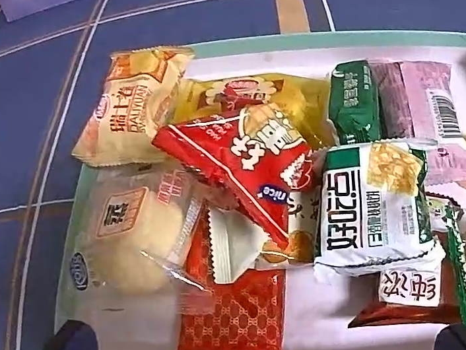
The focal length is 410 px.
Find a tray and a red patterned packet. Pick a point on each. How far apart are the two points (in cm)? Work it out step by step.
Tray: at (139, 328), depth ~ 21.7 cm
Red patterned packet: at (230, 325), depth ~ 20.1 cm
Gap across the image ~ 5.5 cm
Depth gap = 21.7 - 20.1 = 1.6 cm
Straight-line distance = sqrt(gap across the image**2 + depth gap**2) = sqrt(5.5**2 + 1.6**2) = 5.7 cm
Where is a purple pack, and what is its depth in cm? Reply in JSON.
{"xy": [418, 107], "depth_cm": 22.6}
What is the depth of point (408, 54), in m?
0.29
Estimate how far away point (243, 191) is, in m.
0.17
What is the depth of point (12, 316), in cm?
22.9
